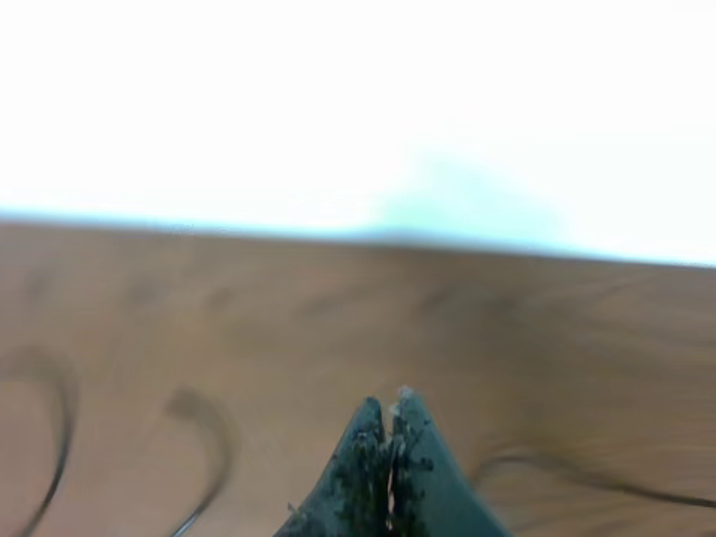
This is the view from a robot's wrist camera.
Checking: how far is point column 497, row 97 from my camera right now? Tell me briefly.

About 41.3cm from the camera.

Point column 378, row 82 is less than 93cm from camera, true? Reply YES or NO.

YES

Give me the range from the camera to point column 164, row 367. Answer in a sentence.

I'd estimate 51.2cm.

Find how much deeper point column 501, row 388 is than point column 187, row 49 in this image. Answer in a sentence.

Depth difference is 11.3cm.

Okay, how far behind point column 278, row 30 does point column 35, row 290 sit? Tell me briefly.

Looks like 17.4cm.

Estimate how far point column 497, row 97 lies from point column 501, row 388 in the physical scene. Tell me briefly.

Roughly 29.5cm in a straight line.

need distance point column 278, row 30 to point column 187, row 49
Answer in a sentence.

My estimate is 8.0cm.

